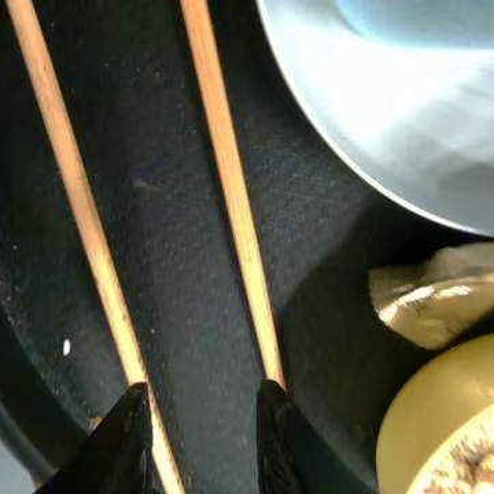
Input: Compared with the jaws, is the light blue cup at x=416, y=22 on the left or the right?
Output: right
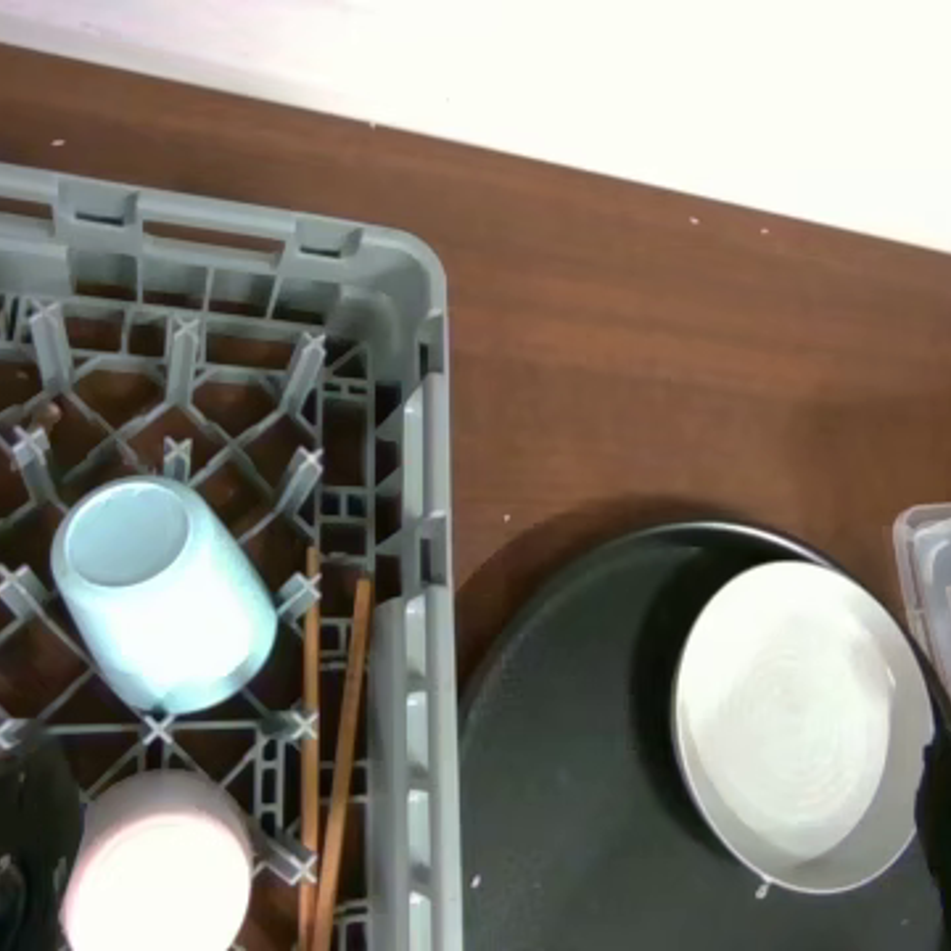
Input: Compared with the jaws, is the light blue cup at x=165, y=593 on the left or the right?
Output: left
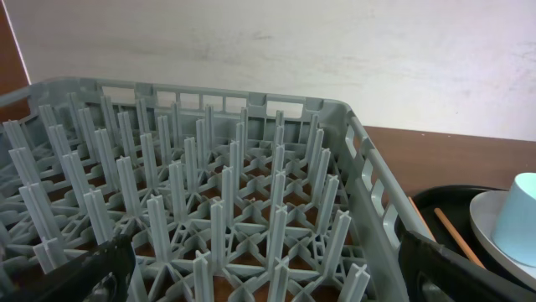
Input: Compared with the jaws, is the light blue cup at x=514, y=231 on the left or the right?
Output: right
